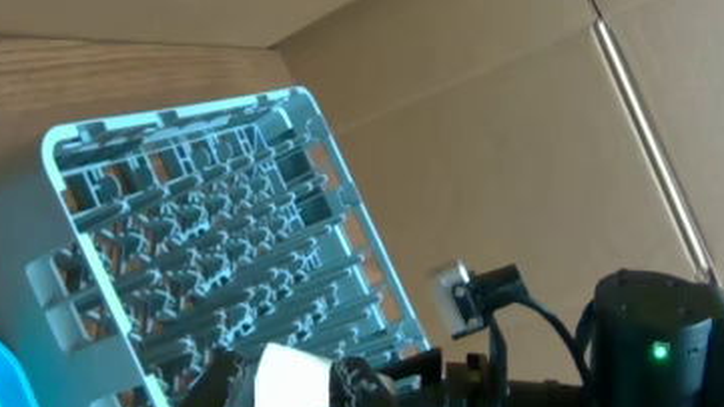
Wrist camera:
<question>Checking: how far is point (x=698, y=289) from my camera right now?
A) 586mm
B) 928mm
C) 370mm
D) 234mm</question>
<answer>C</answer>
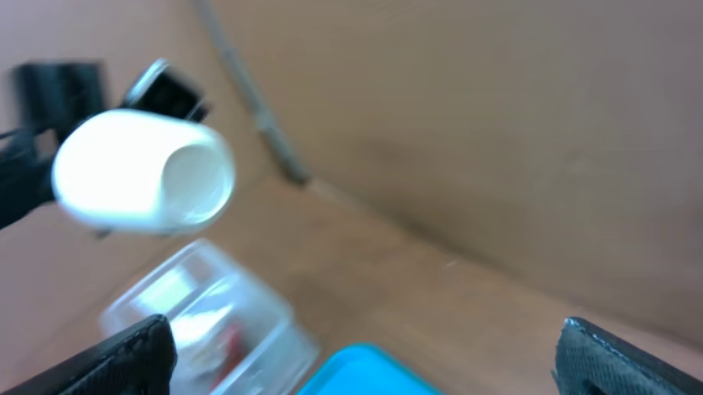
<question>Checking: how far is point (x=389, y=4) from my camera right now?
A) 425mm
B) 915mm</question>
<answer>A</answer>
